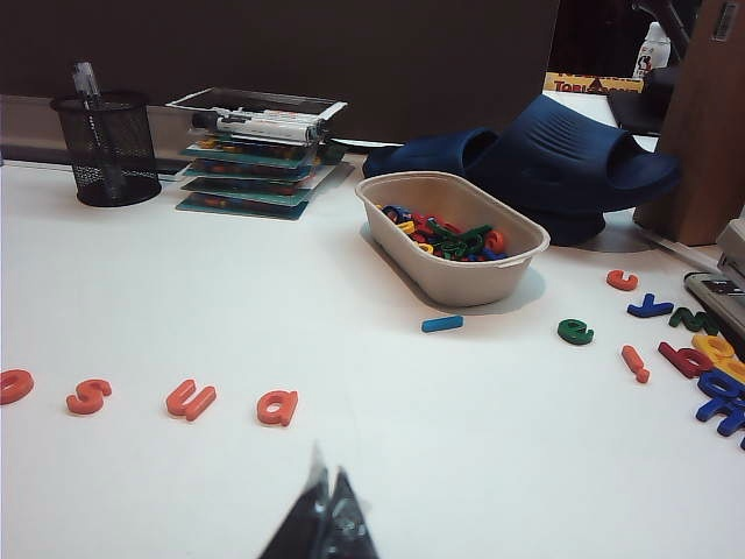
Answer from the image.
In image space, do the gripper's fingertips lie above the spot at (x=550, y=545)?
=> yes
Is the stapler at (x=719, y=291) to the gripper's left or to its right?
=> right
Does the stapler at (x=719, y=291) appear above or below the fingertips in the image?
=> above
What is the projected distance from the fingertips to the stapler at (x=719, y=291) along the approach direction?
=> 11.7 inches
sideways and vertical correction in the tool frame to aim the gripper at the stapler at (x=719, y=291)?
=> right: 10.8 inches and down: 5.9 inches
